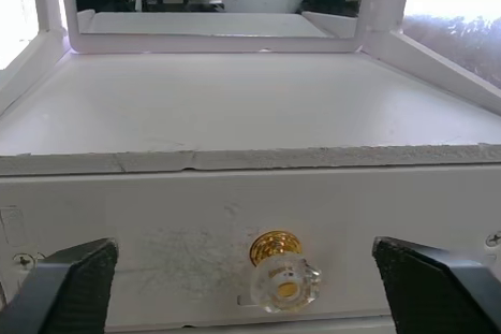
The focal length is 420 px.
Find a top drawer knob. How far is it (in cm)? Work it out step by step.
Position in the image: (286, 282)
Edges: (284, 232), (286, 310)
Size in pixels = sqrt((286 - 284)^2 + (310 - 232)^2) = 78 px
True size: about 2.1 cm
Depth = focal length * true size / size in pixels = 420 * 2.1 / 78 = 11.3 cm
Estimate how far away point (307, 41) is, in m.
0.211
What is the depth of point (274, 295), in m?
0.112
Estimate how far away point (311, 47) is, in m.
0.213
